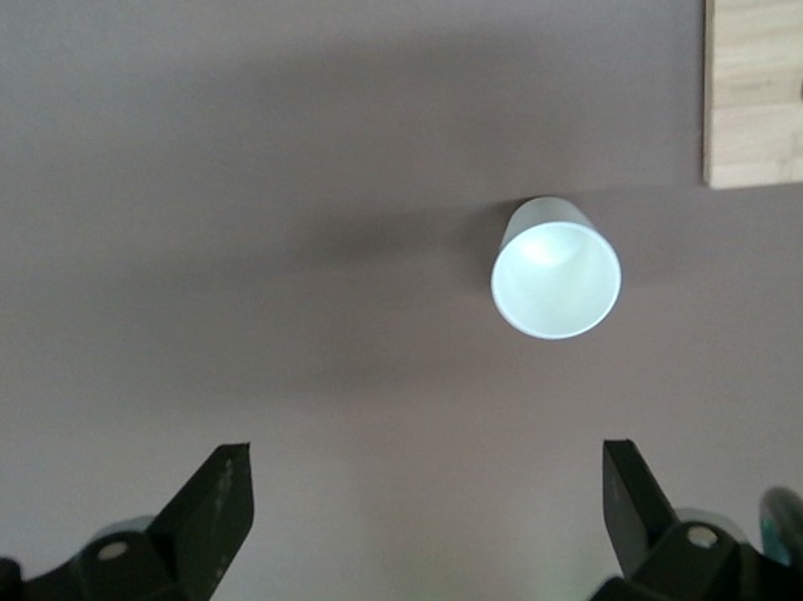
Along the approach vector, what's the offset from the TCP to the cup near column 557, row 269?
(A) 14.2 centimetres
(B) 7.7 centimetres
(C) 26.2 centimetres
(C)
